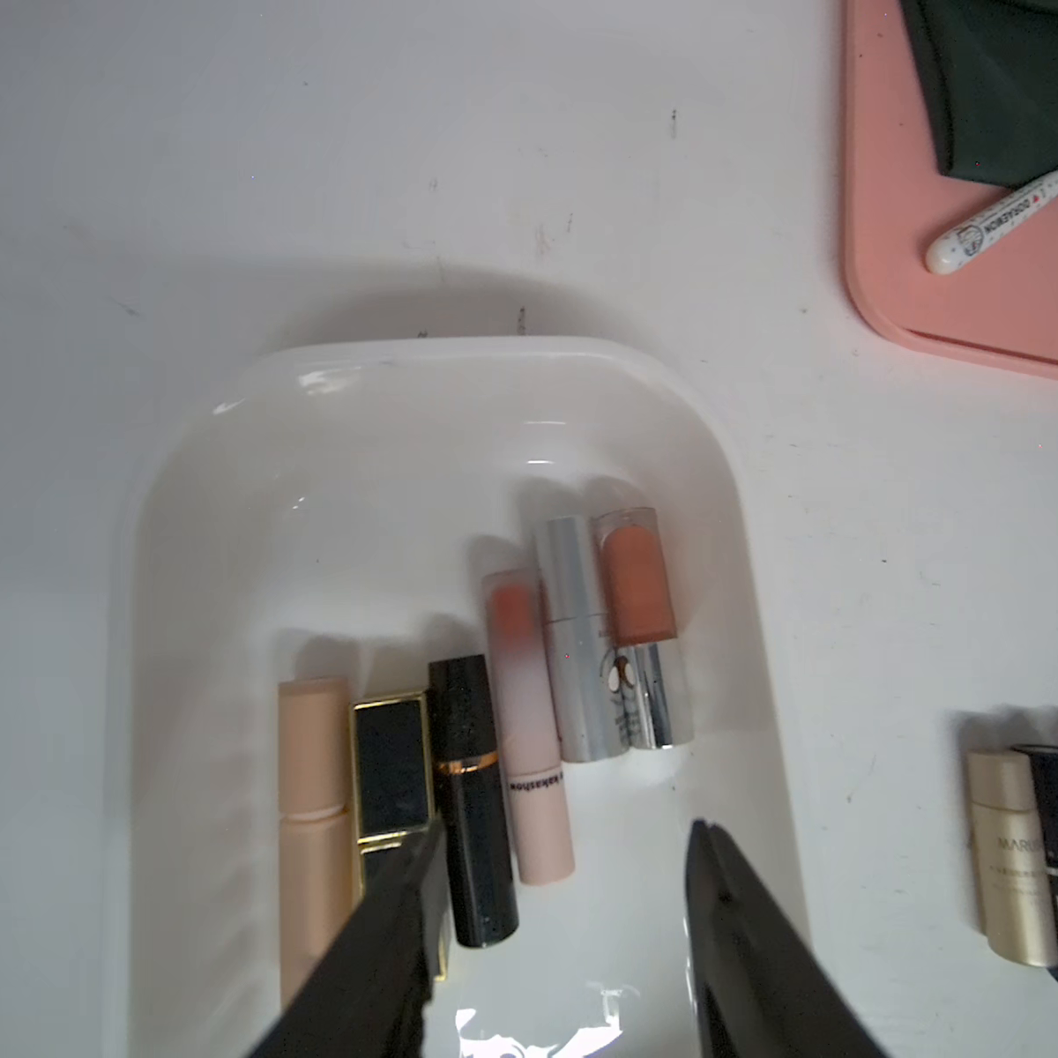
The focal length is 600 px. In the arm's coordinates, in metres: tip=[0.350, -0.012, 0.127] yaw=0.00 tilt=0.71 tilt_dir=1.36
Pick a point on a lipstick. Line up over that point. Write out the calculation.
Lipstick: pixel (462, 707)
Where the gripper would land: (516, 759)
Error right in the image ≈ -0.017 m
Error up in the image ≈ 0.015 m
Image right, in the arm's axes = (cos(yaw), sin(yaw)) = (cos(0.00), sin(0.00)) = (1.000, 0.000)
Image up, in the arm's axes = (-sin(yaw), cos(yaw)) = (0.000, 1.000)
Move = error right × image right + error up × image up = -0.017 × (1.000, 0.000) + 0.015 × (0.000, 1.000) = (-0.017, 0.015) m
Target = tip + move = (0.350, -0.012) + (-0.017, 0.015) = (0.333, 0.003) m
Length of the move = √((-0.017)² + 0.015²) = 0.023 m
Lined up to begin with (within 0.02 m)? 0.023 ≥ 0.02, so no
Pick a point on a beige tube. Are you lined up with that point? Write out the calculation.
Beige tube: pixel (315, 773)
Where the gripper would land: (516, 759)
Error right in the image ≈ -0.059 m
Error up in the image ≈ -0.002 m
Image right, in the arm's axes = (cos(yaw), sin(yaw)) = (cos(0.00), sin(0.00)) = (1.000, 0.000)
Image up, in the arm's axes = (-sin(yaw), cos(yaw)) = (0.000, 1.000)
Move = error right × image right + error up × image up = -0.059 × (1.000, 0.000) + (-0.002) × (0.000, 1.000) = (-0.059, -0.002) m
Target = tip + move = (0.350, -0.012) + (-0.059, -0.002) = (0.291, -0.014) m
Length of the move = √((-0.059)² + (-0.002)²) = 0.059 m
Lined up (within 0.02 m)? 0.059 ≥ 0.02, so no
